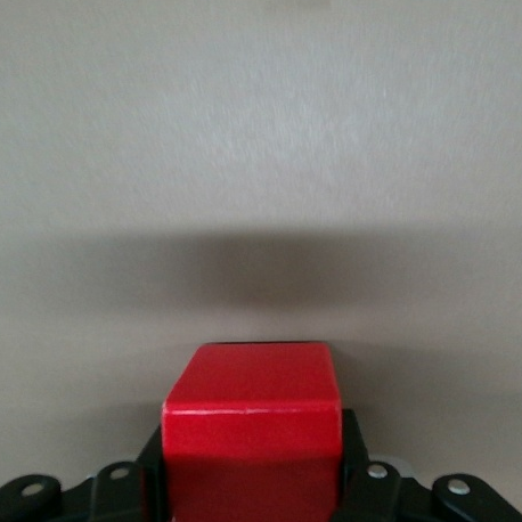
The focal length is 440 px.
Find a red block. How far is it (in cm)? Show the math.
Location: (252, 414)
Opposite edges: (163, 438), (341, 438)
Size in pixels = 341 - 163 = 178 px
True size ≈ 4.9 cm
Distance = focal length × true size / size in pixels = 440 × 4.9 / 178 = 12.1 cm
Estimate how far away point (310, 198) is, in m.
0.15
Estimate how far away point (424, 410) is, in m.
0.17
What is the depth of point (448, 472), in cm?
17.2
